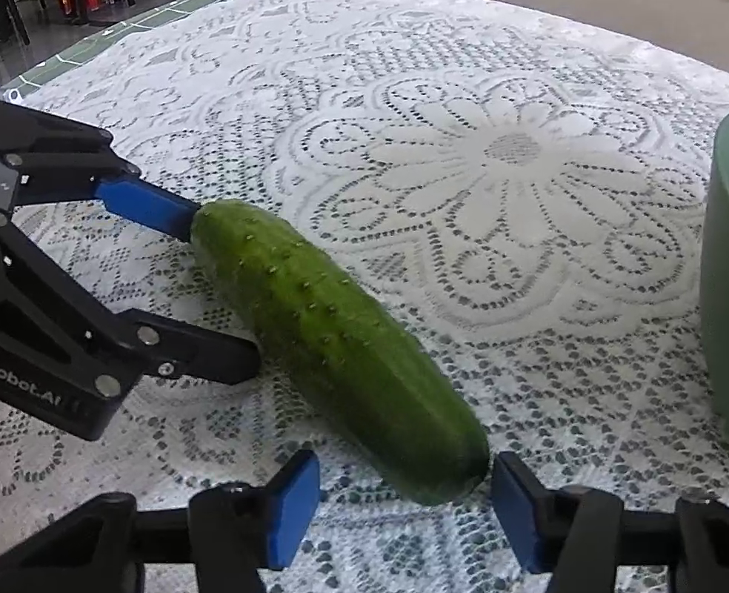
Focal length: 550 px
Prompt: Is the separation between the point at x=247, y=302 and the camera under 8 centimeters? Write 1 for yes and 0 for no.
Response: 0

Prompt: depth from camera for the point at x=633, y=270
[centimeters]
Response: 22.1 centimeters

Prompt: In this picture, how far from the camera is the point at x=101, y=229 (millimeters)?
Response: 270 millimeters

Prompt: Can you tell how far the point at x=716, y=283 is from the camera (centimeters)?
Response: 14.0 centimeters

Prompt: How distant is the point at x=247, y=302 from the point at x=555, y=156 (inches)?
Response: 7.6 inches

